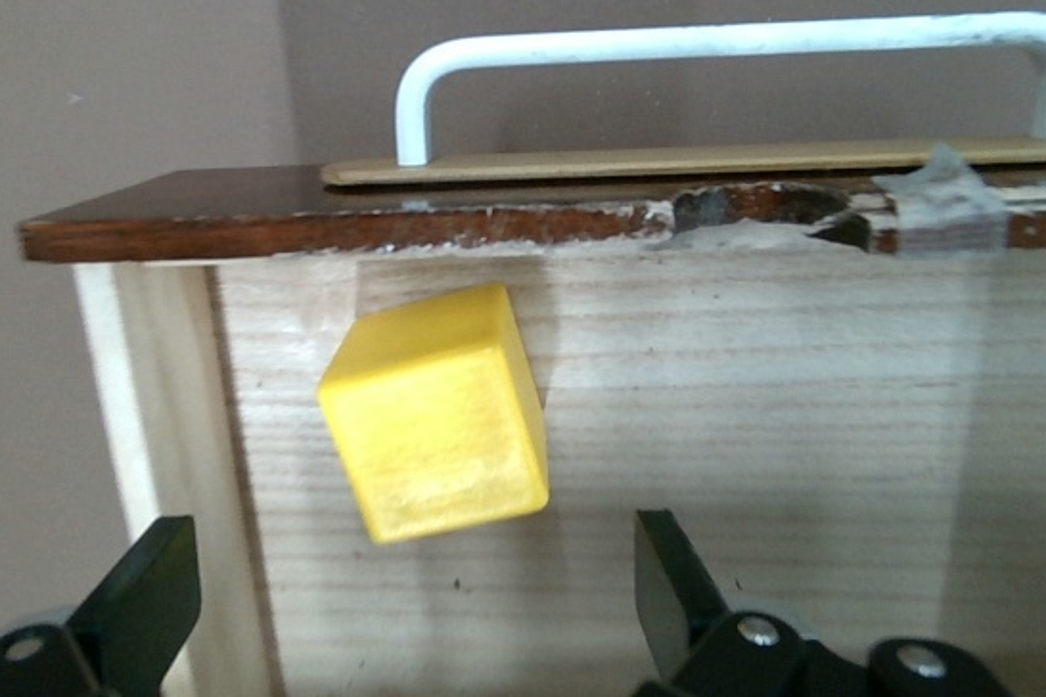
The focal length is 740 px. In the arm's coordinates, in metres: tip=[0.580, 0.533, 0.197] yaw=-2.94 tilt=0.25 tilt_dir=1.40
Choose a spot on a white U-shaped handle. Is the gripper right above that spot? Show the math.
White U-shaped handle: at (728, 41)
Spot straight below the gripper: (425, 489)
Offset right in the picture ≈ 0.068 m
Offset up in the picture ≈ 0.100 m
Picture right, in the arm's axes = (cos(yaw), sin(yaw)) = (cos(-2.94), sin(-2.94)) = (-0.980, -0.200)
Picture up, in the arm's axes = (-sin(yaw), cos(yaw)) = (0.200, -0.980)
Move = offset right × picture right + offset up × picture up = 0.068 × (-0.980, -0.200) + 0.100 × (0.200, -0.980) = (-0.047, -0.112) m
New position = tip + move = (0.580, 0.533) + (-0.047, -0.112) = (0.533, 0.421) m
Distance to move = √((-0.047)² + (-0.112)²) = 0.121 m
Lined up (within 0.02 m)? 0.121 ≥ 0.02, so no
